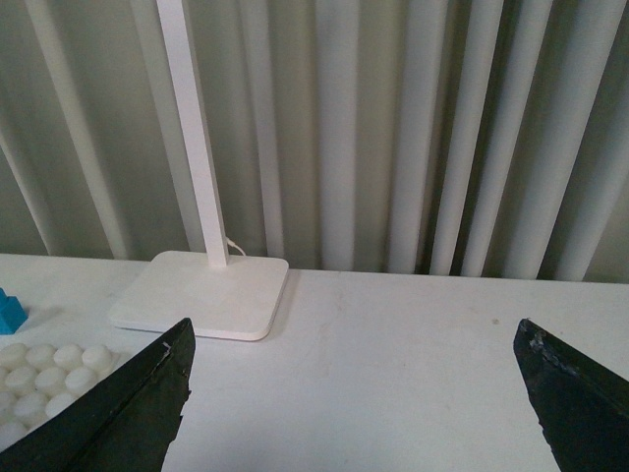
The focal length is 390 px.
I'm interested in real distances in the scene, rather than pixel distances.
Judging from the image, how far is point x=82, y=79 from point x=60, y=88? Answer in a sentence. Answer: My estimate is 3.1 cm.
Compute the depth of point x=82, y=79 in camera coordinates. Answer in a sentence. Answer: I'd say 53.5 cm.
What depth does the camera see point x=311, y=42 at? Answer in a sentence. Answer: Point x=311, y=42 sits about 48.1 cm away.
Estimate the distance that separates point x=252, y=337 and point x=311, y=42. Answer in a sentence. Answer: They're about 36.5 cm apart.
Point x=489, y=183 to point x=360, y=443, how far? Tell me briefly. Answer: 35.4 cm
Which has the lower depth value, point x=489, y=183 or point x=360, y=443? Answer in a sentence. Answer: I'd say point x=360, y=443.
